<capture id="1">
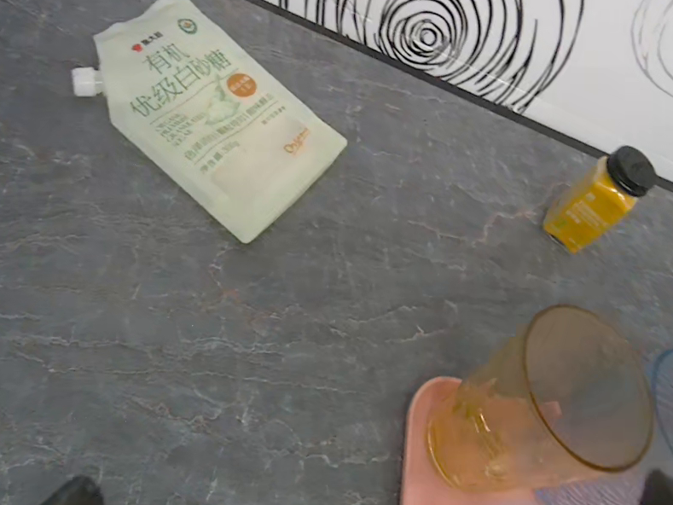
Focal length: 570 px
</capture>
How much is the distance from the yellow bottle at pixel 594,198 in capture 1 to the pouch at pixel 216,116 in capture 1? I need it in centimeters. 33.3
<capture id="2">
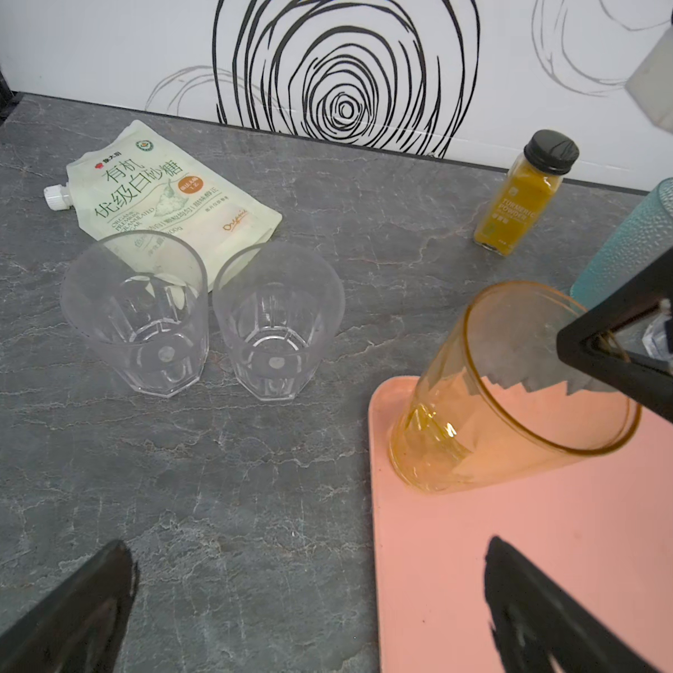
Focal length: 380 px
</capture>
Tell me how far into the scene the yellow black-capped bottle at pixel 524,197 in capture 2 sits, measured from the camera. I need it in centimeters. 35.3
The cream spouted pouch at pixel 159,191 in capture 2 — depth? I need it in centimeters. 37.7
